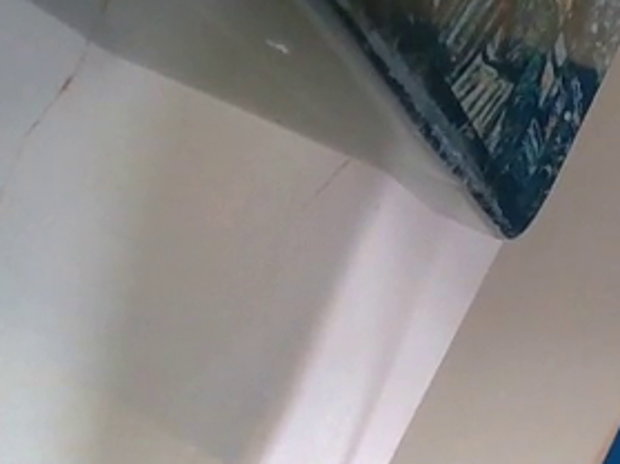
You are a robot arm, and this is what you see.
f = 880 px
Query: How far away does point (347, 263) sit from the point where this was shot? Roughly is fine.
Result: 34 centimetres
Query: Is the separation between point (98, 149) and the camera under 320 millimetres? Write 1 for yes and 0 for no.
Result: 1
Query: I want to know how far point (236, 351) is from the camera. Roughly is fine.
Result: 28 centimetres
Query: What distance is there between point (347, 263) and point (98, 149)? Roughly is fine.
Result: 17 centimetres
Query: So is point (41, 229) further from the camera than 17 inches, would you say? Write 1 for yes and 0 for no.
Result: 0
